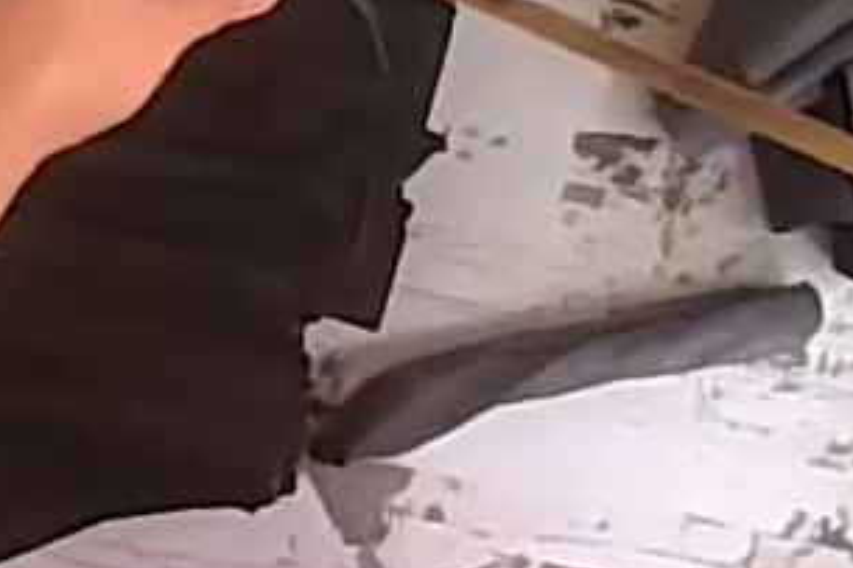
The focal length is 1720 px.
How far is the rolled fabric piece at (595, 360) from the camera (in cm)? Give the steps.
Endpoints: (315, 428), (822, 301)
Physical span ~ 18.6 cm
Span in the image = sqrt((822 - 315)**2 + (428 - 301)**2) = 523 px
Depth = focal length * physical span / span in the image = 1720 * 18.6 / 523 = 61.2 cm
